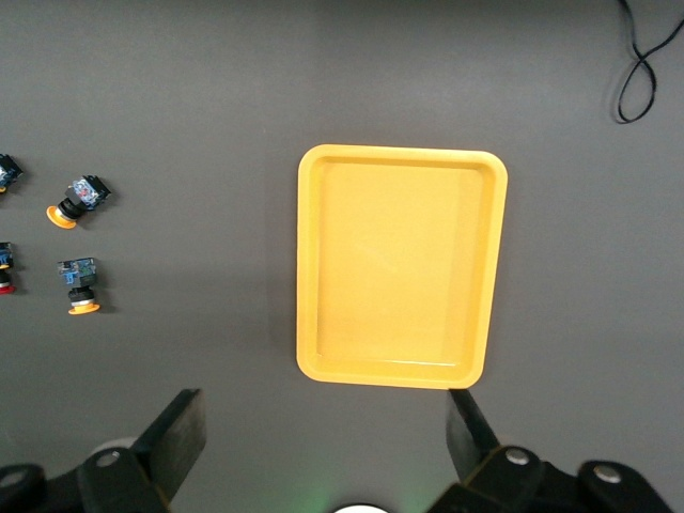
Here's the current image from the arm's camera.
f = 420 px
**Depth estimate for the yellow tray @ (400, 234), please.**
About 57.4 centimetres

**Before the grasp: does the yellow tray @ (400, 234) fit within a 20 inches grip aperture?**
Yep

